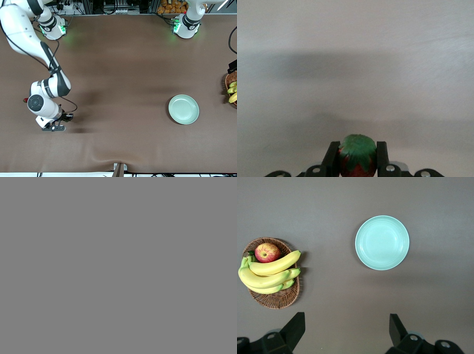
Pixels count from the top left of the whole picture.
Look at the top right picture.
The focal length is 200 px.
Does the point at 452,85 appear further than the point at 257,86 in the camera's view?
No

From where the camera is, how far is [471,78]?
0.676 ft

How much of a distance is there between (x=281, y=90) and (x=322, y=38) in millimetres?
75

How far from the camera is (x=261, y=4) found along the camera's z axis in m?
0.219

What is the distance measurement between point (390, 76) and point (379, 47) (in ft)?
0.111

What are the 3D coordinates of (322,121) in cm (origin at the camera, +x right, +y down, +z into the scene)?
(-3.6, 3.7, 23.3)

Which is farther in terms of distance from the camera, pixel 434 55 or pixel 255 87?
pixel 255 87

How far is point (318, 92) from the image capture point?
228 millimetres

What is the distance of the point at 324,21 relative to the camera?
0.704 ft

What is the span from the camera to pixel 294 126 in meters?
0.237

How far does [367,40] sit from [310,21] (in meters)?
0.063

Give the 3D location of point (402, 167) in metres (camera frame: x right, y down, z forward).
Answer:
(0.037, 0.063, 0.161)

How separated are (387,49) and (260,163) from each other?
196 mm

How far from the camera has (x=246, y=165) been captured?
0.251m

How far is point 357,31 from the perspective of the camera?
213 millimetres

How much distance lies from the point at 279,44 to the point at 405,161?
19.0 centimetres

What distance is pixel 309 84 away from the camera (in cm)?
22.8

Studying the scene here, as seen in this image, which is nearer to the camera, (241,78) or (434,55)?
(434,55)

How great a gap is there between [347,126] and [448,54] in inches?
5.26

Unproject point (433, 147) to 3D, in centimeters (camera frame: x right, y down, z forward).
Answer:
(8.7, 6.6, 22.2)

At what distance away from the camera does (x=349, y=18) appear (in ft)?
0.693
